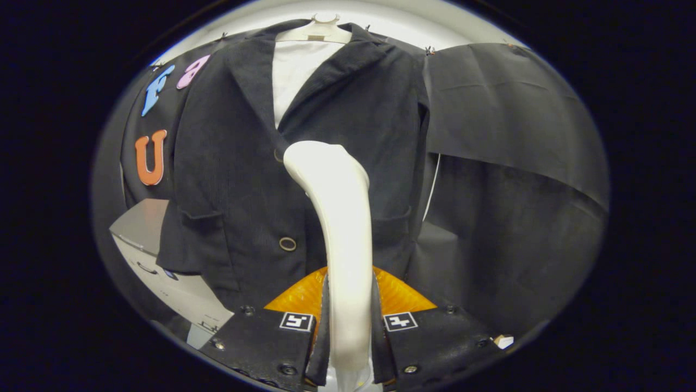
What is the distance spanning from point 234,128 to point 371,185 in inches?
7.64

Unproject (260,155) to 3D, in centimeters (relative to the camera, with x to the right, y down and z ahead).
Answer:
(-10.6, -5.5, 17.5)

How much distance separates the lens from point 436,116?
0.666 m

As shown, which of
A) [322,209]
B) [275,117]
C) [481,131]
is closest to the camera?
[322,209]

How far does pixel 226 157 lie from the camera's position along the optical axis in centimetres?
16.0

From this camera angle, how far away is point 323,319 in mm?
67

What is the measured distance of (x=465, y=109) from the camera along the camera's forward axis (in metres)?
0.513

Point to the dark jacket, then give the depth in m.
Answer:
(234, 163), 0.166 m

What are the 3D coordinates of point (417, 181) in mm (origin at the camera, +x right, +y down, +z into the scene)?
(104, -30, 266)

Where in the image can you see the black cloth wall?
(516, 179)

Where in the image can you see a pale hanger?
(315, 32)

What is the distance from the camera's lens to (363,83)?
0.198 metres

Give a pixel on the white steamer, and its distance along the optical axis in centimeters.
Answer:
[342,228], 11.6 centimeters

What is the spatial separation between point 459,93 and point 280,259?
0.892 metres

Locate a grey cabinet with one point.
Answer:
(163, 272)

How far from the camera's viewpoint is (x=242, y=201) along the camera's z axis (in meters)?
0.181

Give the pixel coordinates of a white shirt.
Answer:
(293, 71)

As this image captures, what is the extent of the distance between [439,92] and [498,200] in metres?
0.625

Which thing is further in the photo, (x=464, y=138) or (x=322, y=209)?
(x=464, y=138)

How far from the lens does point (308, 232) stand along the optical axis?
0.218m

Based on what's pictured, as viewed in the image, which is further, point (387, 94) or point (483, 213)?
point (483, 213)

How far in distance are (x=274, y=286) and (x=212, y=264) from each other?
0.334ft

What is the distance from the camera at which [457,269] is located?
2.156 ft
